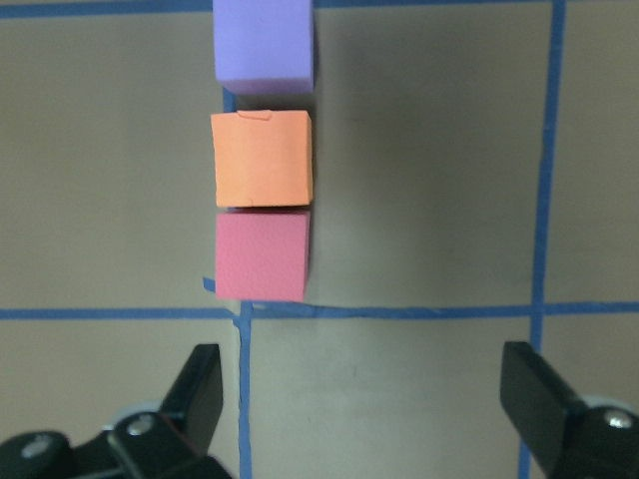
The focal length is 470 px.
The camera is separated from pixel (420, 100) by 36.2 centimetres.
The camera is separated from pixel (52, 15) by 35.3 centimetres.
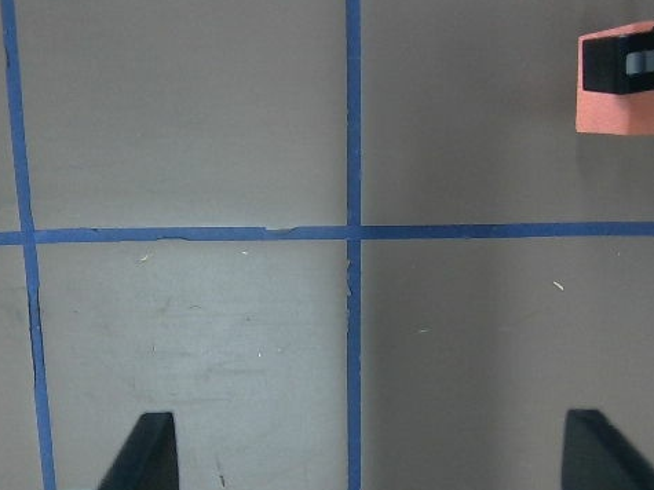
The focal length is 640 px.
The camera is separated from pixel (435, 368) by 47.7 centimetres.
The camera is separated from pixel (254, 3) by 44.5 centimetres.
